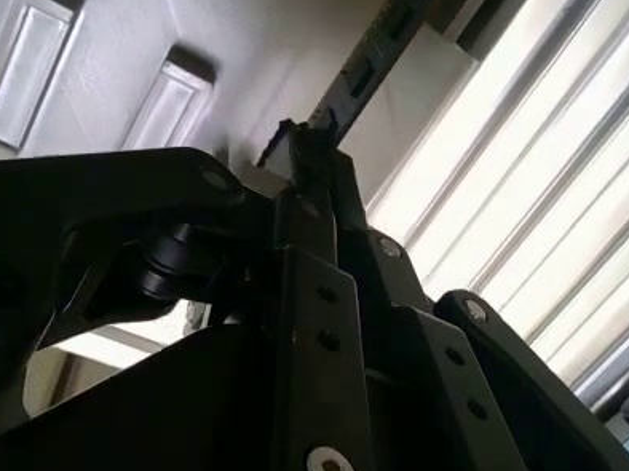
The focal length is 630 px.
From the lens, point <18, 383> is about 0.071 metres away.
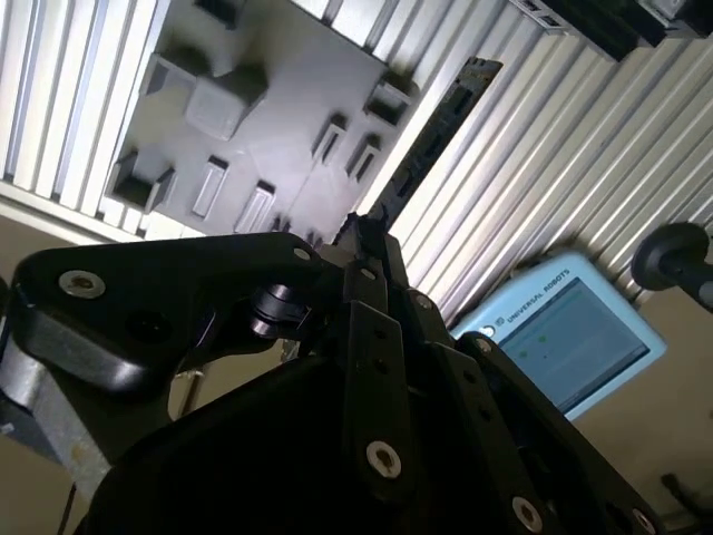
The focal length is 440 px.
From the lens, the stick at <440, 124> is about 0.152 metres away.
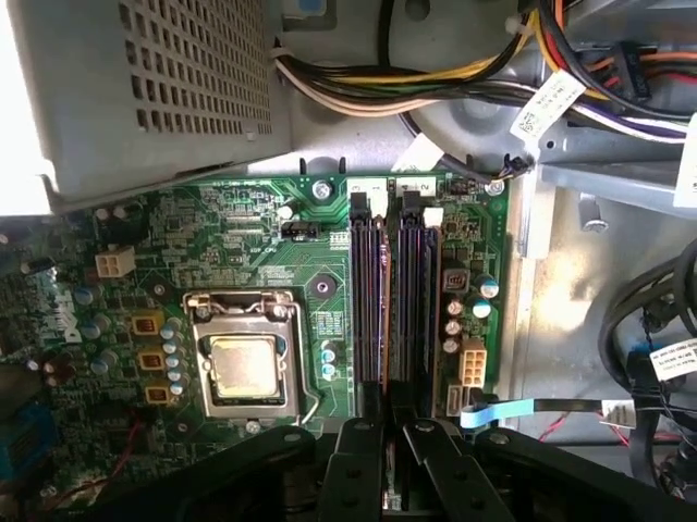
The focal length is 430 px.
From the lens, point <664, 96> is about 0.172 metres away.
